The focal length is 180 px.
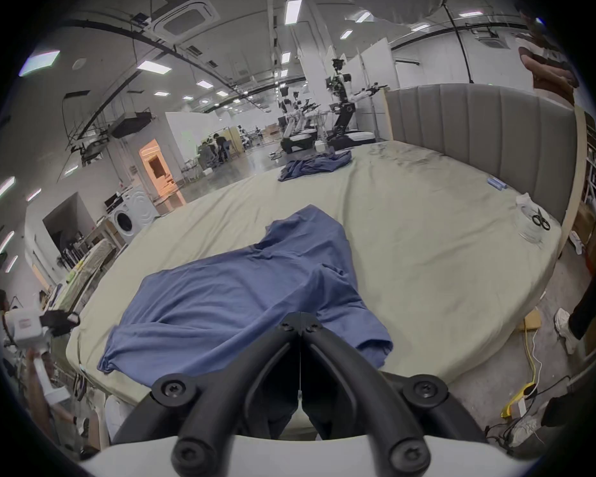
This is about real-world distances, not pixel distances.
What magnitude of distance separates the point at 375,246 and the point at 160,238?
0.907 m

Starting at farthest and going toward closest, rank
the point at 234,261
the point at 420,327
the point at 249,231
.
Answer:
the point at 249,231 → the point at 234,261 → the point at 420,327

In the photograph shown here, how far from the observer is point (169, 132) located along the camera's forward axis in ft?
16.732

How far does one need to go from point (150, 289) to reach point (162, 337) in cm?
23.8

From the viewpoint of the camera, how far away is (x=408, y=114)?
2.425ft

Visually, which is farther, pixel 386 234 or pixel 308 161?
pixel 308 161

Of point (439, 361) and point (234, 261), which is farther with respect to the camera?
point (234, 261)

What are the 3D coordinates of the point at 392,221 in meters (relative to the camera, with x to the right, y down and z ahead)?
(0.213, -0.039, 0.374)

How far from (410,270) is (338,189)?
0.383m

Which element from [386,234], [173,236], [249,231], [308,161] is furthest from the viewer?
[308,161]

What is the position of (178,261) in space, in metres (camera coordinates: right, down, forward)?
(-0.370, 0.070, 0.488)

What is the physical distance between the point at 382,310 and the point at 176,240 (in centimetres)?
73.3

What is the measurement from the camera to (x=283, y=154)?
405.5 cm

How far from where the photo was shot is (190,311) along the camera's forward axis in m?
0.308

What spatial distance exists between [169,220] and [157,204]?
226.29 inches

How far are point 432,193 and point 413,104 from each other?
660 millimetres

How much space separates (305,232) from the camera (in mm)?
406

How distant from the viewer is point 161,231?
2.658 ft

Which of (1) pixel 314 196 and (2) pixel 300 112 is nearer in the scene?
(1) pixel 314 196

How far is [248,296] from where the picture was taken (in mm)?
313

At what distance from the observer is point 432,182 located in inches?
17.98

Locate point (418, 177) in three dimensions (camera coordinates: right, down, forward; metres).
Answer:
(0.407, -0.209, 0.511)

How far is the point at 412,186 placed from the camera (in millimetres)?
473
